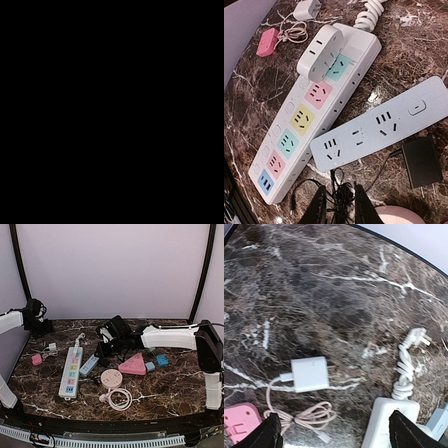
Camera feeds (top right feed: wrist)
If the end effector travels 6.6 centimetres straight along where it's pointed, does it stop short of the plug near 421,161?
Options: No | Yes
No
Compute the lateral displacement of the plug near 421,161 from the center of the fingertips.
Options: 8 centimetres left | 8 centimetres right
8 centimetres right
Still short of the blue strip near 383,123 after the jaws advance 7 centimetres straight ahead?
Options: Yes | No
Yes
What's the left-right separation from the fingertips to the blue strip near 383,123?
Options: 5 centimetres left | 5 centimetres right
5 centimetres right
